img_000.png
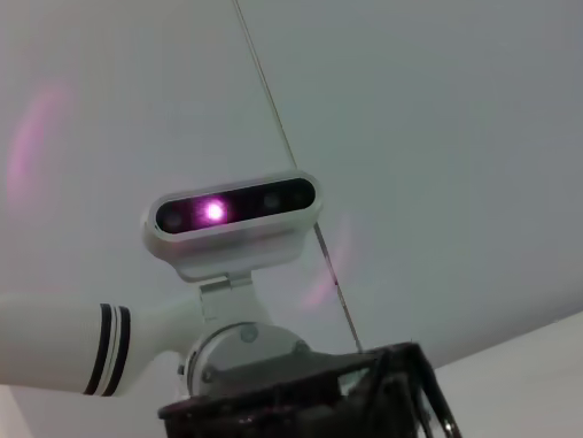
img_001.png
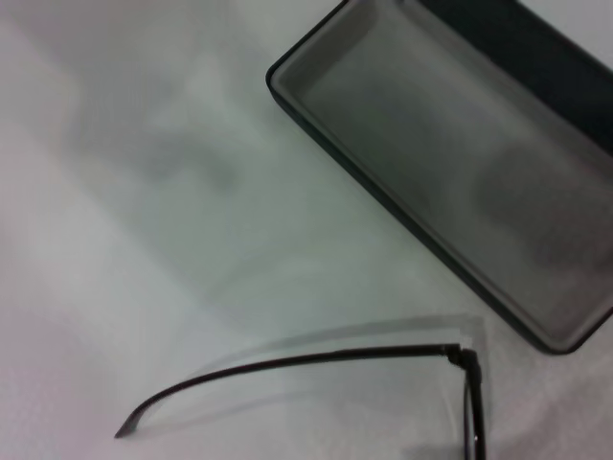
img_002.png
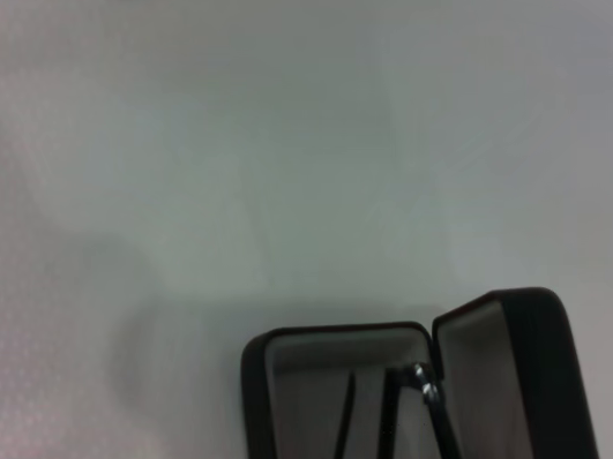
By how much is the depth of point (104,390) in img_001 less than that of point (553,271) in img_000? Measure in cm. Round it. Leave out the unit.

50

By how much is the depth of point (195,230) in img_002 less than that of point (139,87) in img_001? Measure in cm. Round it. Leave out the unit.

5

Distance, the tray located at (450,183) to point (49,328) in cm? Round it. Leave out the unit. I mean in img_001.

19

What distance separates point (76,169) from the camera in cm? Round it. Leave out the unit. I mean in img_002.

23

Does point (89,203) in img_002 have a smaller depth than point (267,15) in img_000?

yep

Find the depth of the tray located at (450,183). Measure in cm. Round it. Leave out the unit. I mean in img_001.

25

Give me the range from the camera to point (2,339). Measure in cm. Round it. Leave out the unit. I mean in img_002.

20

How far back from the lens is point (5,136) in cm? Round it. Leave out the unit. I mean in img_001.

29

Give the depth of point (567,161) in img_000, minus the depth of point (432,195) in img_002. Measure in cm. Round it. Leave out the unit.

44

